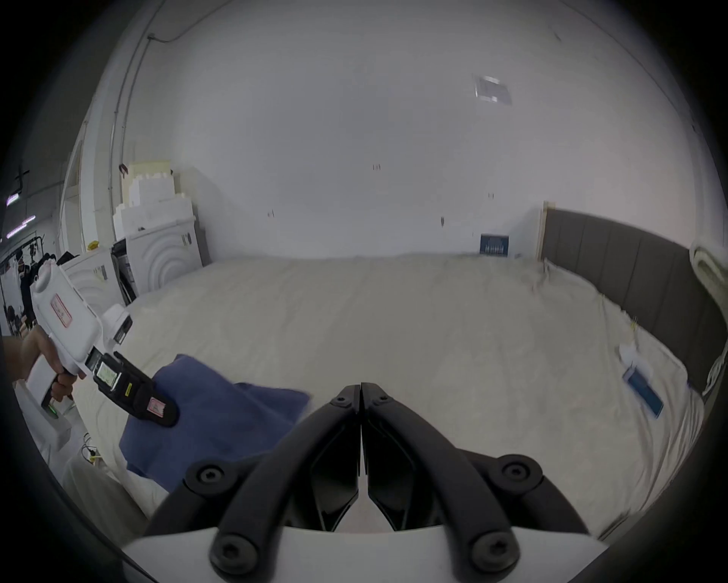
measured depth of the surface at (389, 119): 88 centimeters
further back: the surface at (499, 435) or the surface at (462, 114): the surface at (462, 114)
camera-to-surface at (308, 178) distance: 106 centimeters
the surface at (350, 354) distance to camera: 41 centimeters
